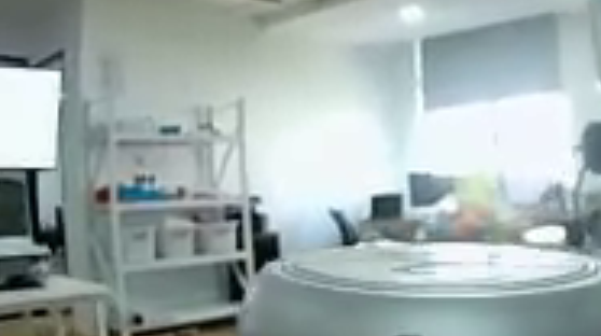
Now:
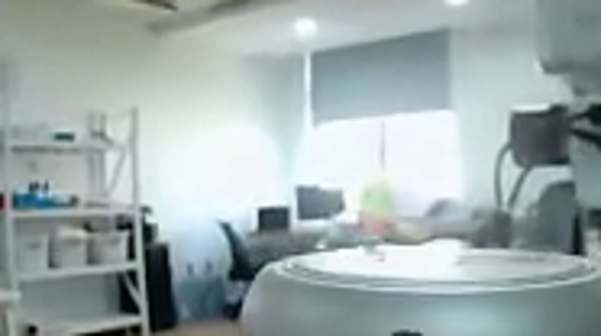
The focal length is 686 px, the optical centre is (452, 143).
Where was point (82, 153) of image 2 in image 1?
[189, 145]
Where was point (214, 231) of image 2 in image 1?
[325, 219]
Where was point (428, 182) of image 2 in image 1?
[542, 167]
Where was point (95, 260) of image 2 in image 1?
[203, 250]
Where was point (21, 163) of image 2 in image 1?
[126, 157]
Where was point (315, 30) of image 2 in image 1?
[422, 16]
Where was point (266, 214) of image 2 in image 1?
[379, 202]
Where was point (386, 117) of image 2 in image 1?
[495, 103]
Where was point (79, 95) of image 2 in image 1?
[184, 88]
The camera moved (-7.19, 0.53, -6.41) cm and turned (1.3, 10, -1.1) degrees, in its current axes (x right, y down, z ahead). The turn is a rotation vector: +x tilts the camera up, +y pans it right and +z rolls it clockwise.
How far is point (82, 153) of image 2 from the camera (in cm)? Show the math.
In image 1: (189, 145)
Lens distortion: too large to triangulate
Depth ≈ 482.9 cm
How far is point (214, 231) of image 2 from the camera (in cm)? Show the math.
In image 1: (325, 219)
Lens distortion: too large to triangulate
Depth ≈ 570.4 cm
